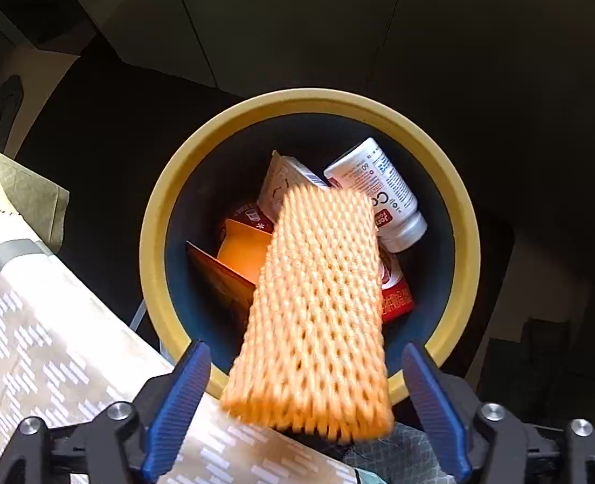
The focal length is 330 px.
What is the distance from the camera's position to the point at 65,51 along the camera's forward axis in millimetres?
941

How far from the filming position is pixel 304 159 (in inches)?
11.02

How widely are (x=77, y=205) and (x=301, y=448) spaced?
39.78 inches

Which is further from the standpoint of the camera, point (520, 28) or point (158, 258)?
point (520, 28)

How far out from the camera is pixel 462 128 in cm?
55.0

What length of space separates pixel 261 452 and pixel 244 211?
0.194m

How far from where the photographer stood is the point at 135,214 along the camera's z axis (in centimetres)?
85.5

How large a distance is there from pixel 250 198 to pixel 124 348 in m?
0.174

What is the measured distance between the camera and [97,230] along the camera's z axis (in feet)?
2.793

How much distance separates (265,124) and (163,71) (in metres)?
0.885

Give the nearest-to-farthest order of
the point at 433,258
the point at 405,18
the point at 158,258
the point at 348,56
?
the point at 158,258 < the point at 433,258 < the point at 405,18 < the point at 348,56

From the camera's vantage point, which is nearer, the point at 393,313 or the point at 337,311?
the point at 337,311

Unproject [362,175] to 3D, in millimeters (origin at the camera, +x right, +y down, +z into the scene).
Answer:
(45, -46, 223)

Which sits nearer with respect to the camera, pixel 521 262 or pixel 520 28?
pixel 520 28

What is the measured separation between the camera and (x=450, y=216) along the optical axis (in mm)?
218

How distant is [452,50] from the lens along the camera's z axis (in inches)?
15.17

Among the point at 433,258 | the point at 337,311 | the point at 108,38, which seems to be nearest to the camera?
the point at 337,311

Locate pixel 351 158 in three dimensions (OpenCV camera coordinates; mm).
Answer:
(37, -57, 221)

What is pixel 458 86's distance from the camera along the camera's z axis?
451 mm

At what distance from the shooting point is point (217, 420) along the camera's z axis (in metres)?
0.159

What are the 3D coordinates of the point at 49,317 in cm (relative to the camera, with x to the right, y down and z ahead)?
(-15.2, 4.3, 15.7)

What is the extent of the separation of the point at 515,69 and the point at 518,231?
23.20 inches

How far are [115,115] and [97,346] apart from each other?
1.004 metres
